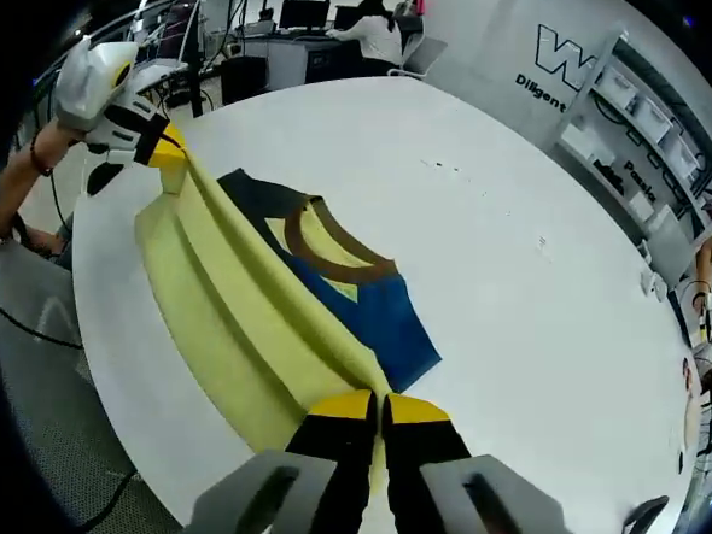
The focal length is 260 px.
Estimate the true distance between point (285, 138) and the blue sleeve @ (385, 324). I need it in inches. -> 13.8 inches
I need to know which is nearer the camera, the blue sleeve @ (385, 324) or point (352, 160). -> The blue sleeve @ (385, 324)
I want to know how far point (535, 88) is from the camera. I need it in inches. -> 57.2 inches
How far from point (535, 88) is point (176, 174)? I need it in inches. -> 105.1 inches
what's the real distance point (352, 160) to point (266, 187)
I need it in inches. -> 5.6 inches
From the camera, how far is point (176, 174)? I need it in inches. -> 8.2 inches
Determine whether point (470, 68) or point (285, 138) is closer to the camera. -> Point (285, 138)
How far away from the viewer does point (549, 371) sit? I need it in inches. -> 8.7 inches
